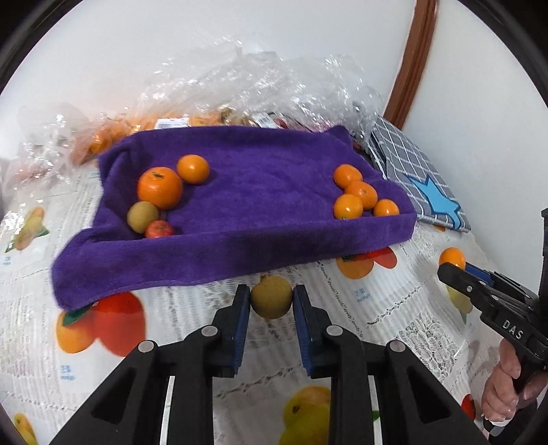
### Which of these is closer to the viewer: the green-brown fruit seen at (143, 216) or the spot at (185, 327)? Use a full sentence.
Of the two, the green-brown fruit seen at (143, 216) and the spot at (185, 327), the one nearest the camera is the spot at (185, 327).

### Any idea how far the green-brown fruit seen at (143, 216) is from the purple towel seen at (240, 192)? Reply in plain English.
Straight-line distance, the green-brown fruit seen at (143, 216) to the purple towel seen at (240, 192): 4.2 inches.

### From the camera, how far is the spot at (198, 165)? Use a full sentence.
The distance from the camera to the spot at (198, 165) is 7.8 inches.

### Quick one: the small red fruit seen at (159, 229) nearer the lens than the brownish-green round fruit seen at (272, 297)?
no

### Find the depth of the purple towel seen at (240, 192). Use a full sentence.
From the lens, the purple towel seen at (240, 192) is about 8.7 inches away.

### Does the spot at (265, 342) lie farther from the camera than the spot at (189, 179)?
no

